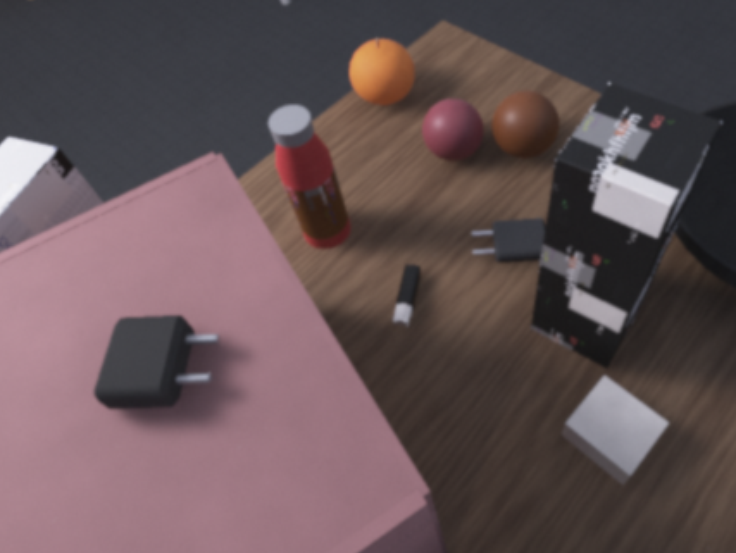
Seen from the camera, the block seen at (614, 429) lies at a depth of 0.396 metres.
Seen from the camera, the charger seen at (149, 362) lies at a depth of 0.278 metres.
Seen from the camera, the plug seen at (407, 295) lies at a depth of 0.484 metres.
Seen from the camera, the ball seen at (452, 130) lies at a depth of 0.525 metres.
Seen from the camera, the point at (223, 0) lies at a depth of 1.890 metres.
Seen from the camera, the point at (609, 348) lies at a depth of 0.417 metres.
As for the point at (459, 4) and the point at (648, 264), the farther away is the point at (459, 4).
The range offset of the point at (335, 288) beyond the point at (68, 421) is 0.226 metres.
